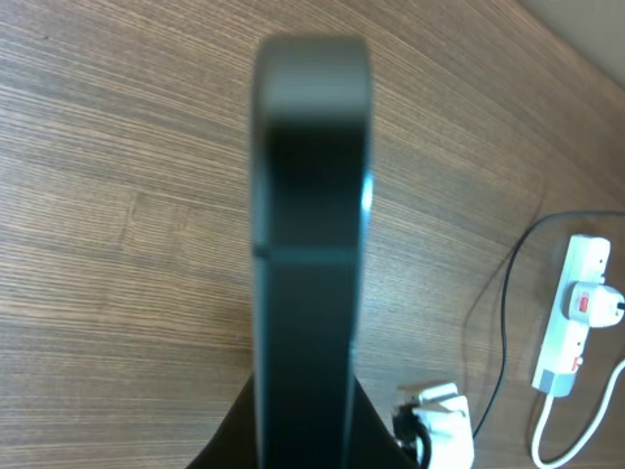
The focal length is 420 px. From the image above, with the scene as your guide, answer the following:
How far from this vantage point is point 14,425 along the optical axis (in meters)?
0.272

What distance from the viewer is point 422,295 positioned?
0.429m

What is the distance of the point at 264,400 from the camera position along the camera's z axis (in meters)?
0.056

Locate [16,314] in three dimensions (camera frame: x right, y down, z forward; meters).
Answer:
(-0.190, 0.051, 0.263)

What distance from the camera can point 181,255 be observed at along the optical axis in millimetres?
308

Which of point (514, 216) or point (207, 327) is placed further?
point (514, 216)

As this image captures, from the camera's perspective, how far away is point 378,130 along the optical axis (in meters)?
0.373

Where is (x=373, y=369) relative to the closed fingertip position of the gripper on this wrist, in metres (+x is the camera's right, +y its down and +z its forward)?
(0.062, 0.097, 0.318)

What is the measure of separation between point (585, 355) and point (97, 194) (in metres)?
0.644

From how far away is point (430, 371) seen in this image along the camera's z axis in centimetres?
45.2

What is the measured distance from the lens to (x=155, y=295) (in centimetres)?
30.3

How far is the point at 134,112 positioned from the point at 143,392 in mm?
202

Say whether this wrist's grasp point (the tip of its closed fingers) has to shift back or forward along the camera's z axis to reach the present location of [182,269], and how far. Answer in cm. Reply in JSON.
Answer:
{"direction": "forward", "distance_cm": 21.5}

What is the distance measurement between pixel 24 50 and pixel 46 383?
213 mm

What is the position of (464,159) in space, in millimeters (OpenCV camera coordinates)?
(152, -75, 428)

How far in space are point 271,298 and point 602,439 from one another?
816 mm

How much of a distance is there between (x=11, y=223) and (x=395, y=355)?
34.3cm

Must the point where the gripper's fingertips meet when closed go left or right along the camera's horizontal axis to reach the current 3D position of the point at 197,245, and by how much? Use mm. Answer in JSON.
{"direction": "left", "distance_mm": 82}

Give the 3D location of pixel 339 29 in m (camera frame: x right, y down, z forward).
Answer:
(0.021, -0.165, 0.340)

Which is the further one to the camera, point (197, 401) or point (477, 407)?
point (477, 407)

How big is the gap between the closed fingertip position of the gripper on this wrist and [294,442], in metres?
0.037

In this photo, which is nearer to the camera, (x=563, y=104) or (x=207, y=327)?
(x=207, y=327)

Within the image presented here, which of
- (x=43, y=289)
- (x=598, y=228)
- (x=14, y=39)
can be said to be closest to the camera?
(x=14, y=39)

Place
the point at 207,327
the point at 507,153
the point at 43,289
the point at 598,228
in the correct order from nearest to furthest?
the point at 43,289 < the point at 207,327 < the point at 507,153 < the point at 598,228

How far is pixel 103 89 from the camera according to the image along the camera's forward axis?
0.268 metres

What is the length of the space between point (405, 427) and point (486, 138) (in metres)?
0.298

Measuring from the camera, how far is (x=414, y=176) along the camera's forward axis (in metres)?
0.400
